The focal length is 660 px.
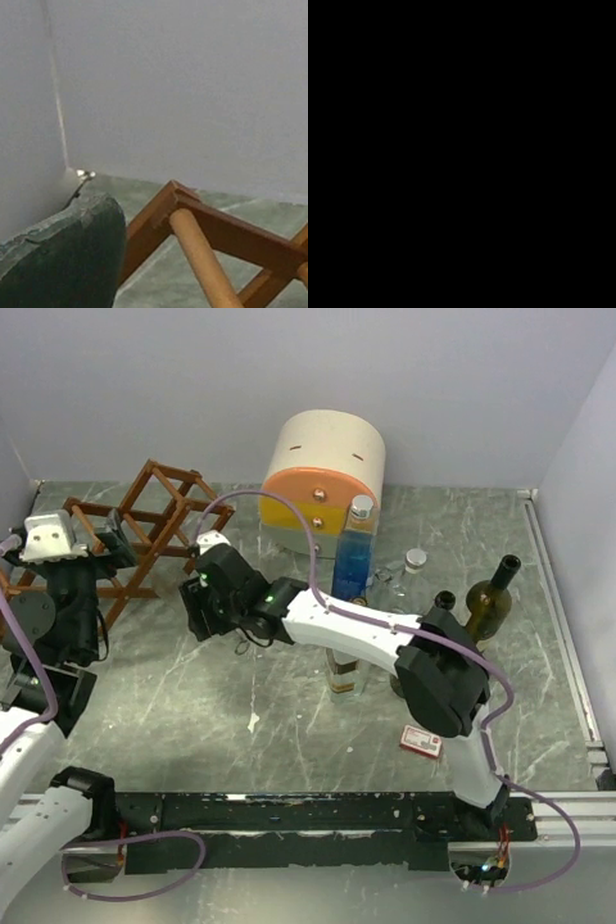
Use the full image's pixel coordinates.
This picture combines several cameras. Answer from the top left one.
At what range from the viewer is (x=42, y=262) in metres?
0.12

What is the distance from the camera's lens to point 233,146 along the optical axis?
0.69 m

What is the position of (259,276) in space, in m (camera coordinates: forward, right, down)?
(0.423, 0.067, 0.079)

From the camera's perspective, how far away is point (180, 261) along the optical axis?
2.106 feet

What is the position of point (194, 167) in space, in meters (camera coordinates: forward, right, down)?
(0.724, 0.045, 0.015)

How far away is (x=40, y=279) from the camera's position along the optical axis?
11.4 centimetres

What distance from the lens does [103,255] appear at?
0.14 m

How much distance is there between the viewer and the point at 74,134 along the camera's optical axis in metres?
0.76

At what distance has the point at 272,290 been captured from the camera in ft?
1.39

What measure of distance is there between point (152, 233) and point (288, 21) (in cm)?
31.2

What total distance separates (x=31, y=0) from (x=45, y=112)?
4.59 inches

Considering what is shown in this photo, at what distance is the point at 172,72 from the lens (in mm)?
669

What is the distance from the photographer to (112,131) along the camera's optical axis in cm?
73.9

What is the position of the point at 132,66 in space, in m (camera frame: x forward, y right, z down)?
(0.682, -0.018, -0.087)
